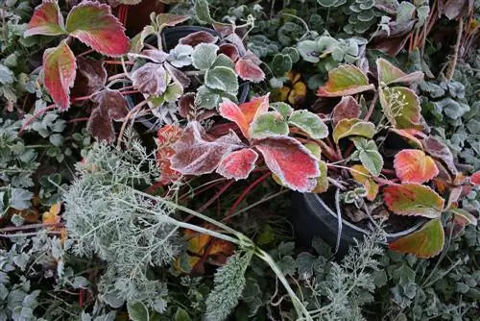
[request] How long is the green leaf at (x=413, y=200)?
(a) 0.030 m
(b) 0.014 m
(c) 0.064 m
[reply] c
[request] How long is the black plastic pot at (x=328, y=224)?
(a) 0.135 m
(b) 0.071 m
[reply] a
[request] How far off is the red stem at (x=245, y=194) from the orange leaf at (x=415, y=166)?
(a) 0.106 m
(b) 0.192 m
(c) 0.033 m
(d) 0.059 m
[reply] b
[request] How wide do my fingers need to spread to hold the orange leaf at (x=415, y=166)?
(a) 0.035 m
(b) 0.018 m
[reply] a
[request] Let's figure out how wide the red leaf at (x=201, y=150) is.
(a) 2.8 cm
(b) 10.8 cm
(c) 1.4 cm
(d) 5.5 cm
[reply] d
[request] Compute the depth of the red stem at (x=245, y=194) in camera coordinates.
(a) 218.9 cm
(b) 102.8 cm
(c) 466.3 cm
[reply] b
